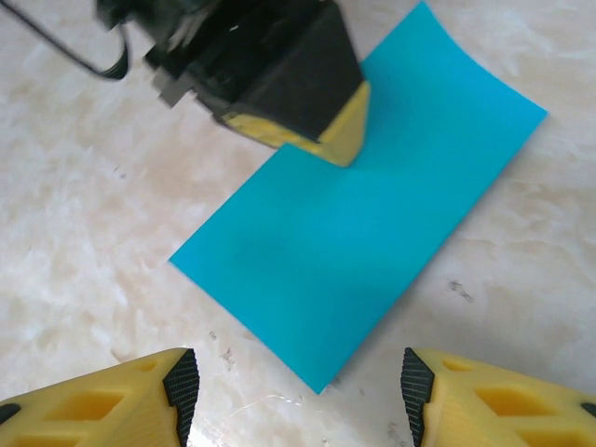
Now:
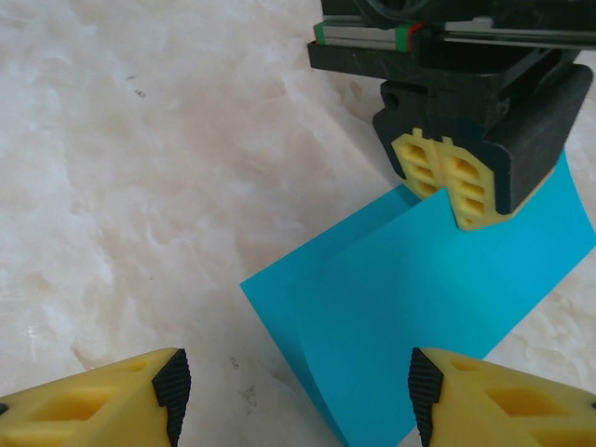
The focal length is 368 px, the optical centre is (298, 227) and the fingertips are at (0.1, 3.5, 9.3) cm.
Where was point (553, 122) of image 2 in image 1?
[290, 62]
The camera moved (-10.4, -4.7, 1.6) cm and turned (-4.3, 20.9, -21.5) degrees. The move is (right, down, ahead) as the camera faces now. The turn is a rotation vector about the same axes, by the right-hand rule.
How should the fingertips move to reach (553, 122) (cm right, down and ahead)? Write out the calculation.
Same point in image 1: (290, 62)
Lens distortion: small
Corrected for the turn = (290, 62) rotated by (4.3, -20.9, 21.5) degrees = (224, 3)
Disparity in x = 224 - 553 = -329 px
Pixels from centre = 224 - 298 = -74 px
Depth = (focal length · move right - pixels from centre · move ahead) / disparity = (368 · (-10.4) - (-74) · 1.6) / (-329) = (-3827.2 - (-118.4)) / (-329) = -3708.8 / (-329) = 11.3 cm
Right of the camera ≈ 8.0 cm
Down from the camera ≈ -3.3 cm
From the fingertips = (right, down, depth) - fingertips = (8.0, -3.3, 11.3) - (0.1, 3.5, 9.3) = (7.9, -6.8, 2.0) cm
Would the fingertips close on that exact spot? no
